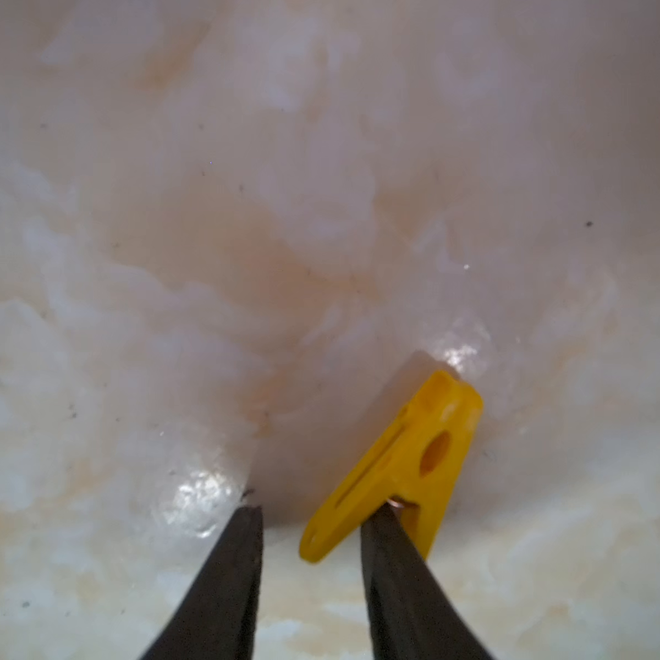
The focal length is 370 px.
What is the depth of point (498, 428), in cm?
9.6
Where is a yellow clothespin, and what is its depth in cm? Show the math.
Location: (408, 471)
Opposite edges: (365, 454), (442, 518)
Apparent size = √((442 − 365)² + (518 − 454)²) = 100 px
True size ≈ 2.5 cm
Depth = focal length × true size ÷ apparent size = 370 × 2.5 ÷ 100 = 9.2 cm
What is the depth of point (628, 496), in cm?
9.9
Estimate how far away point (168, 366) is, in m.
0.093
